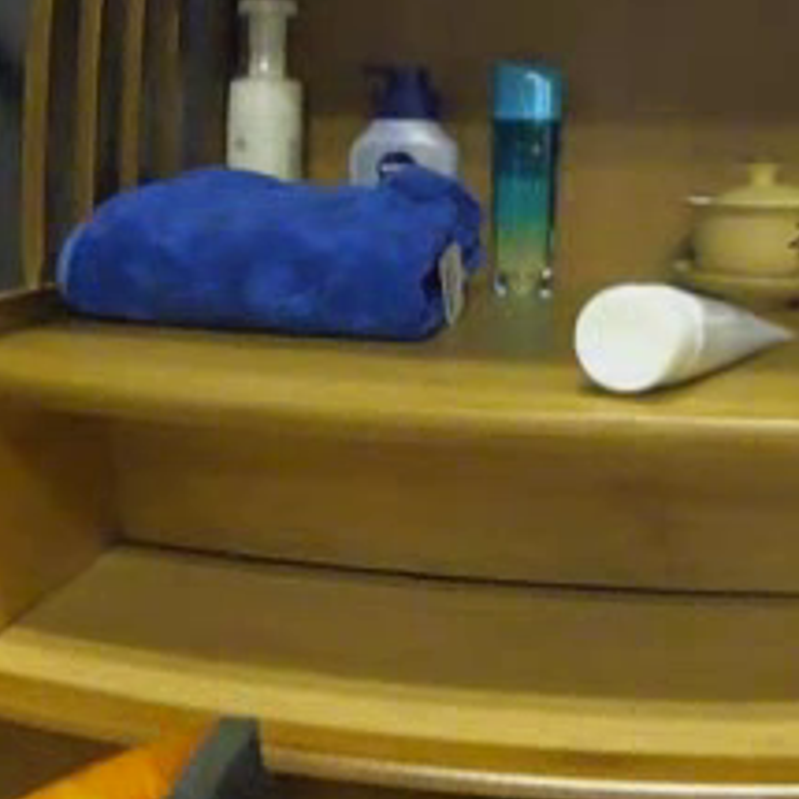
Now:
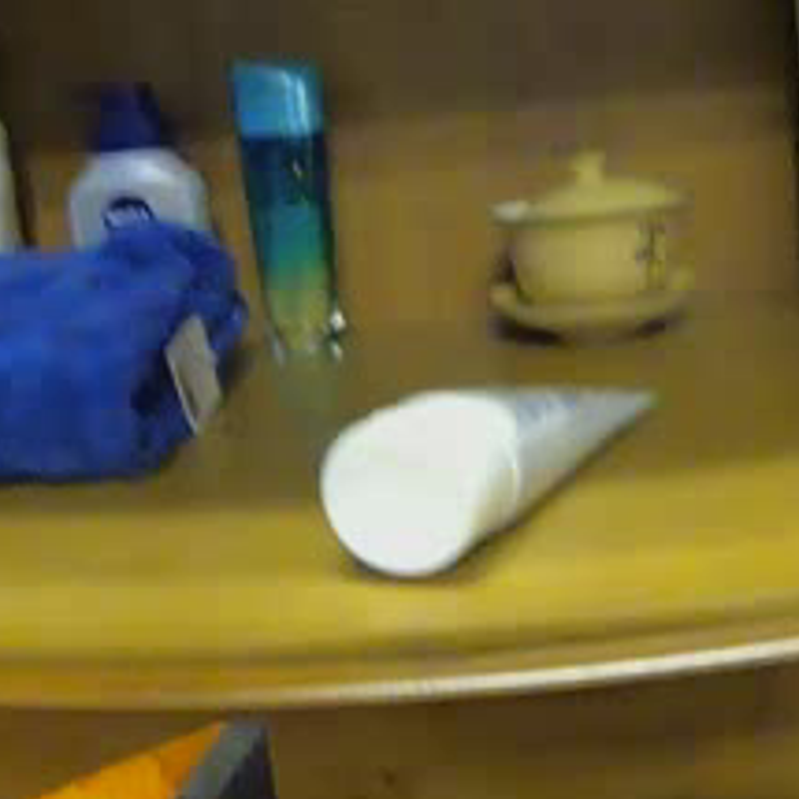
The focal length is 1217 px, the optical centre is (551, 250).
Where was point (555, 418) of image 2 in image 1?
[730, 318]
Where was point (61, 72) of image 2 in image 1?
[353, 50]
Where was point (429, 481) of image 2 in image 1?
[644, 333]
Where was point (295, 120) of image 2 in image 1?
[538, 111]
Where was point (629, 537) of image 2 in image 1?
[766, 396]
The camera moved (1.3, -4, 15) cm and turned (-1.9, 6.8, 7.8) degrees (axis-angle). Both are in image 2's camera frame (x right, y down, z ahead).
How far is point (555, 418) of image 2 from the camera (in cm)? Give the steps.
Same point in image 1: (730, 318)
Lens distortion: too large to triangulate
Estimated depth ≈ 31.8 cm
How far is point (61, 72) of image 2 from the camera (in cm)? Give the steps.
Same point in image 1: (353, 50)
Lens distortion: too large to triangulate
Estimated depth ≈ 56.6 cm
